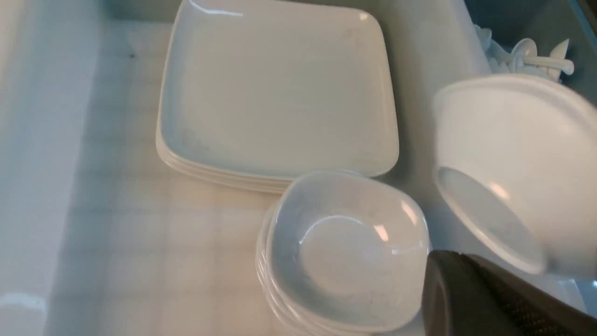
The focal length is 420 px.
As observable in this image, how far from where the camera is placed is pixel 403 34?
485 mm

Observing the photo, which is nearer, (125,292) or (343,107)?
(125,292)

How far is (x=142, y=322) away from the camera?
35.0cm

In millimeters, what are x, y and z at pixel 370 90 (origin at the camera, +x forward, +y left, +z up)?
(458, -77, 90)

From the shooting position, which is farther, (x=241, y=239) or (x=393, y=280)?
(x=241, y=239)

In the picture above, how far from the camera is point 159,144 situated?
0.37 metres

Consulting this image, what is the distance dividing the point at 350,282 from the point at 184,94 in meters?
0.23

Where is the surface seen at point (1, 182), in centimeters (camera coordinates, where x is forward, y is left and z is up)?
(30.1, 21.3, -0.6)

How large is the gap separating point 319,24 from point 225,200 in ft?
0.76

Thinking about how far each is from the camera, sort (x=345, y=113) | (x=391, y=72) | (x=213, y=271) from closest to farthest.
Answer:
(x=213, y=271)
(x=345, y=113)
(x=391, y=72)

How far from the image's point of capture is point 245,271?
0.39 meters

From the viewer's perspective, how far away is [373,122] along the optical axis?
1.441ft

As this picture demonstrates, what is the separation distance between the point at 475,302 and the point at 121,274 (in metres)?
0.34

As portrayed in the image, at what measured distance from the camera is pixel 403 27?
1.594 feet

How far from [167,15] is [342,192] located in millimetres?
326

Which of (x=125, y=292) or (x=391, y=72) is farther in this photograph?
(x=391, y=72)

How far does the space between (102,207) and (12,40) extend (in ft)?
0.51

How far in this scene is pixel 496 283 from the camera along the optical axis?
9.5cm

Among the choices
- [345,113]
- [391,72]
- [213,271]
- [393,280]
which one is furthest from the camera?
[391,72]

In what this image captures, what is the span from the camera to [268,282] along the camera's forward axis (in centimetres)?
30.8

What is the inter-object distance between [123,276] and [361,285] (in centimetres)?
20.4

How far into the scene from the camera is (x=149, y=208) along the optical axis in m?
0.40

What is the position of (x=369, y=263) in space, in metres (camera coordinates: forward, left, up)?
(0.332, -0.055, -0.071)
